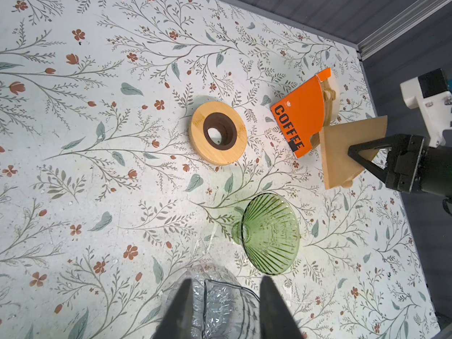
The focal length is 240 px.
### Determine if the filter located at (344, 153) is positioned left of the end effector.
no

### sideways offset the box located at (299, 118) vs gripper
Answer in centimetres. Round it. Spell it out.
fourteen centimetres to the right

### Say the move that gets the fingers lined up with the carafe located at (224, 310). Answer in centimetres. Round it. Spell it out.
zero centimetres to the right, twenty-five centimetres down

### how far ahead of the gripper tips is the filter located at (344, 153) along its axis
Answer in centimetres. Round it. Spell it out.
twenty-nine centimetres

